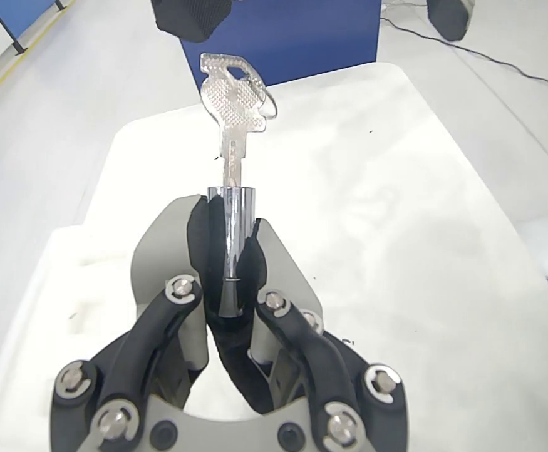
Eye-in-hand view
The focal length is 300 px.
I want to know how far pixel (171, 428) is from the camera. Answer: approximately 59 millimeters
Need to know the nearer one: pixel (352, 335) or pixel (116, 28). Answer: pixel (352, 335)
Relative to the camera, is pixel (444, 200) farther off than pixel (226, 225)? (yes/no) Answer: yes
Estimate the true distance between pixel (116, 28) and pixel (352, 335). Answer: approximately 3669 millimeters
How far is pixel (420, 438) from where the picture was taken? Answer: approximately 264 millimeters
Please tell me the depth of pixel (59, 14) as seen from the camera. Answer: approximately 3658 millimeters
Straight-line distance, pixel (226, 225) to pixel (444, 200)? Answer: approximately 377 millimeters
